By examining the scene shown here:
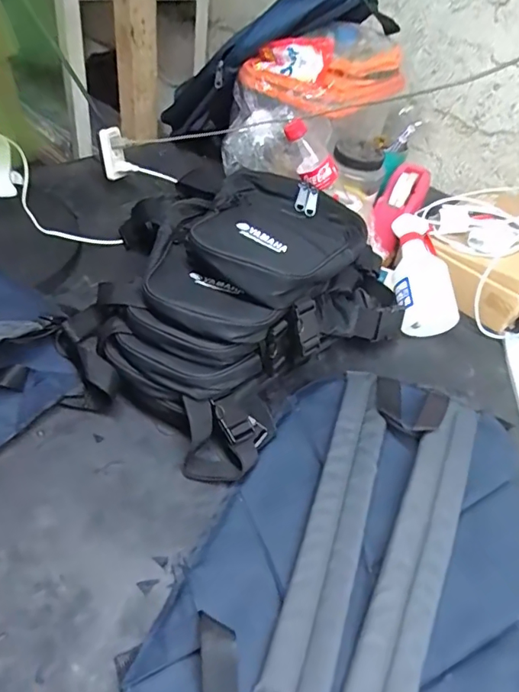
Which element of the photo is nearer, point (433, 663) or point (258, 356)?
point (433, 663)

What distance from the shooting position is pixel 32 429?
0.521 metres

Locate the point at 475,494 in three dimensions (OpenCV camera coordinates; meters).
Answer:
(0.223, 0.153, 0.513)

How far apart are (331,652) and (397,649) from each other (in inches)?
2.14

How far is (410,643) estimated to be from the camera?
408mm

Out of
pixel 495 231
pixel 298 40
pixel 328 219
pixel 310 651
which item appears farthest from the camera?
pixel 298 40

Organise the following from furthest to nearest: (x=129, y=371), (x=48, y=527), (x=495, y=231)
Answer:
1. (x=495, y=231)
2. (x=129, y=371)
3. (x=48, y=527)

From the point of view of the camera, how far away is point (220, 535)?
0.469m

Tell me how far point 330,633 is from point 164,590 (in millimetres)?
145

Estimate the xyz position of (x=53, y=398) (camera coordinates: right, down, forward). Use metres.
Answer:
(-0.224, 0.057, 0.539)

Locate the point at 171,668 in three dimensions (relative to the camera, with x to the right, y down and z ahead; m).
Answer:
(-0.067, 0.245, 0.378)

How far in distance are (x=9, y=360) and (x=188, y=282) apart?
0.202 m

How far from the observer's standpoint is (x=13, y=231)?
737mm

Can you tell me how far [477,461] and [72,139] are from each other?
1399 millimetres

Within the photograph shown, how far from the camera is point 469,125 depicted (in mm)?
1050

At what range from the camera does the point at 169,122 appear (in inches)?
41.96

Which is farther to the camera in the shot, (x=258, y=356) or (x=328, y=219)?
(x=328, y=219)

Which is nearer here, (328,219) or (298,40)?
(328,219)

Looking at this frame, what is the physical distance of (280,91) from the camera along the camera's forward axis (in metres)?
0.825

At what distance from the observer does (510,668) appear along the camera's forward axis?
41.1 cm

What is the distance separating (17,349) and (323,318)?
0.364 metres

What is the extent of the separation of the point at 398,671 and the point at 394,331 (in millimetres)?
398

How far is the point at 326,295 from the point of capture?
659mm
